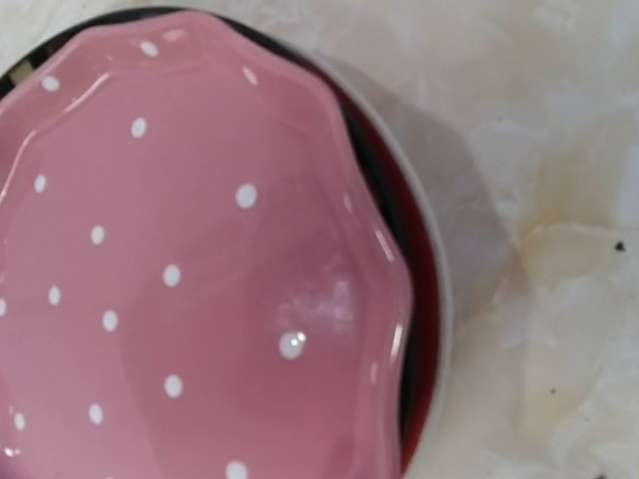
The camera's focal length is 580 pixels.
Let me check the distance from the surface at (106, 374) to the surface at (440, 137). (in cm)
13.4

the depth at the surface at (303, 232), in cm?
15.2

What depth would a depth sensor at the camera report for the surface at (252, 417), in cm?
15.4

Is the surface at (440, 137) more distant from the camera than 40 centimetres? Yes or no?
No

